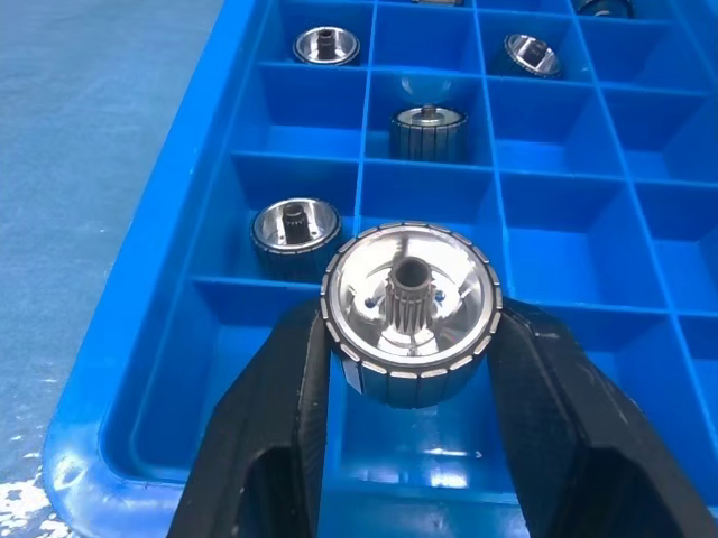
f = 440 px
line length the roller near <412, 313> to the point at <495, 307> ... 0.017 meters
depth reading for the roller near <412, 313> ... 0.091 meters
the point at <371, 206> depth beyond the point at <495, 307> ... 0.083 meters
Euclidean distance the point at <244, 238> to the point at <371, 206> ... 0.051 meters
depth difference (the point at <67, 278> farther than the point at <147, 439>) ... 0.070 meters
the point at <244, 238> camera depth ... 0.173 meters
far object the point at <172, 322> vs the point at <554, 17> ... the point at <554, 17>
